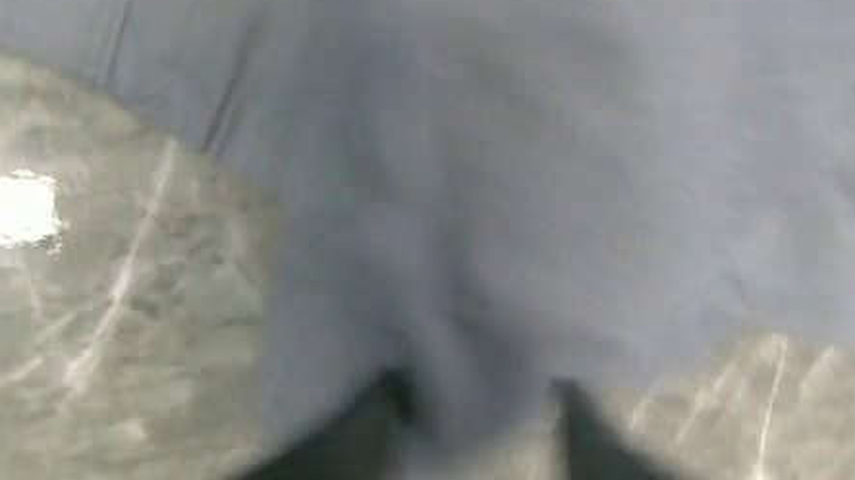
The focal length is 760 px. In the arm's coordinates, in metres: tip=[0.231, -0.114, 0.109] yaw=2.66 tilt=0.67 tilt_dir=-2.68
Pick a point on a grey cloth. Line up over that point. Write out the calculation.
Grey cloth: pixel (593, 103)
Going straight down, the gripper lands at: (367, 266)
Gap right in the image ≈ 0.066 m
Gap up in the image ≈ 0.046 m
Image right, in the arm's axes = (cos(yaw), sin(yaw)) = (cos(2.66), sin(2.66)) = (-0.886, 0.463)
Image up, in the arm's axes = (-sin(yaw), cos(yaw)) = (-0.463, -0.886)
Move = gap right * image right + gap up * image up = 0.066 * (-0.886, 0.463) + 0.046 * (-0.463, -0.886) = (-0.080, -0.010) m
Goal = tip + move = (0.231, -0.114) + (-0.080, -0.010) = (0.151, -0.124) m
Distance to move = sqrt((-0.080)^2 + (-0.010)^2) = 0.081 m
Lined up already (within 0.02 m)? 0.081 >= 0.02, so no
